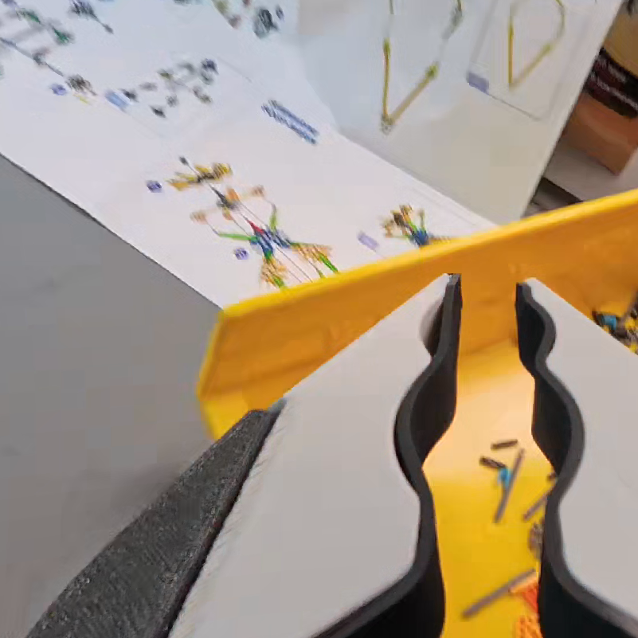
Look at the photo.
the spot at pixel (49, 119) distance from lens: 41.6 centimeters
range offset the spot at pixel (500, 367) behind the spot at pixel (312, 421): 25.3 centimeters
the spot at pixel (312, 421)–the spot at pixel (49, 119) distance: 36.8 centimeters
